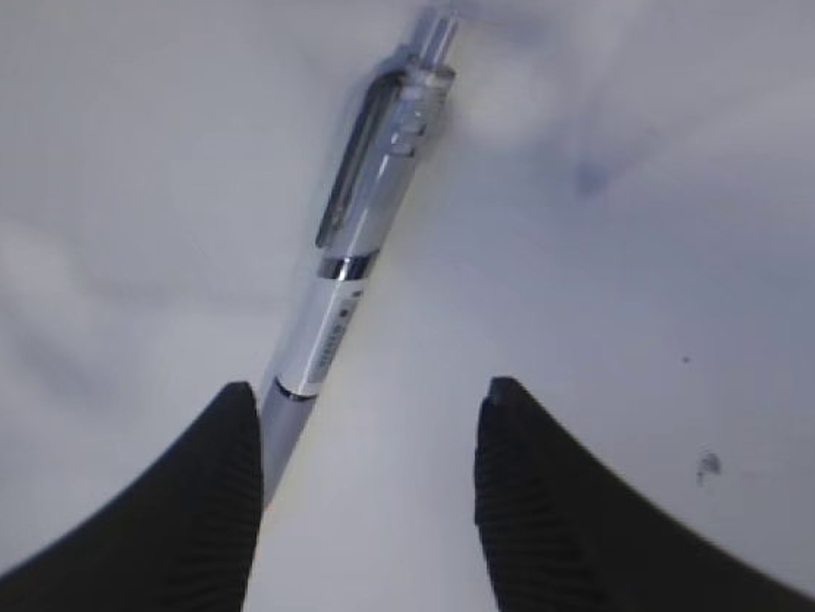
Under 9.8 cm from my fingertips to the pen @ (361, 234)?
Yes
